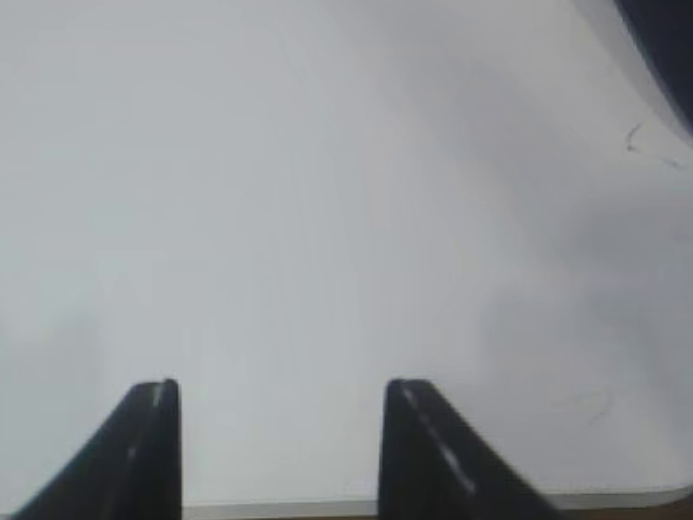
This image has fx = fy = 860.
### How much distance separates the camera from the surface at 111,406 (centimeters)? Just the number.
33.6

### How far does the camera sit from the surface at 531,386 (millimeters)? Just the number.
354

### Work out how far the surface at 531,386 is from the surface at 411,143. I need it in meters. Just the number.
0.136

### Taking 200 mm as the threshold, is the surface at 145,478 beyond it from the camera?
no

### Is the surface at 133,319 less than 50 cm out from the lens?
yes

